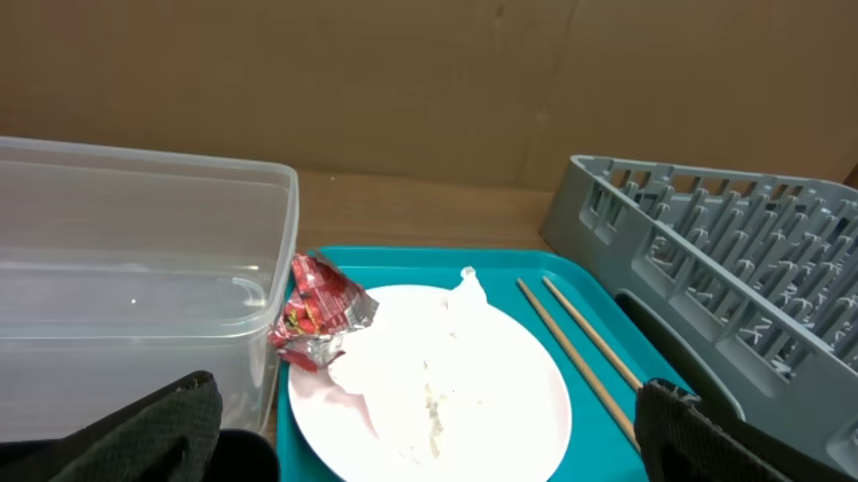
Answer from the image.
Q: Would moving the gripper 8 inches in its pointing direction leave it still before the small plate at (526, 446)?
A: Nope
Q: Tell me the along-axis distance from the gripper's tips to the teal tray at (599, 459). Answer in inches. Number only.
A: 4.7
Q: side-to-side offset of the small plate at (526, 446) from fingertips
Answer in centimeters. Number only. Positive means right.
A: 5.9
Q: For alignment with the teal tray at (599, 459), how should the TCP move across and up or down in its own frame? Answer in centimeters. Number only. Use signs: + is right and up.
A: (11.0, -17.7)
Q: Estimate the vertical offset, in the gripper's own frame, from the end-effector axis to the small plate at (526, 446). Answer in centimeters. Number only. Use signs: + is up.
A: -15.6
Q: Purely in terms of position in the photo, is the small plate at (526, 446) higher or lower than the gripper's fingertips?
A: Lower
